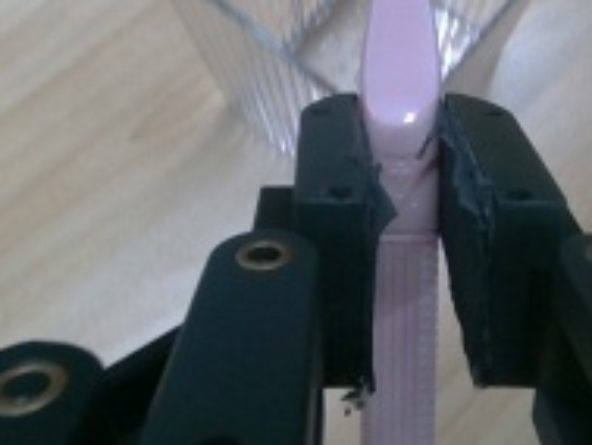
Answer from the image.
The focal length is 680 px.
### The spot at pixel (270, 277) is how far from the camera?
Roughly 7.5cm.

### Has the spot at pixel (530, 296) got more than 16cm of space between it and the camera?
No

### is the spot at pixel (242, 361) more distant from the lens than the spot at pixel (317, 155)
No

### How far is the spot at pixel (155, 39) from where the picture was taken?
Somewhere near 30.2cm.

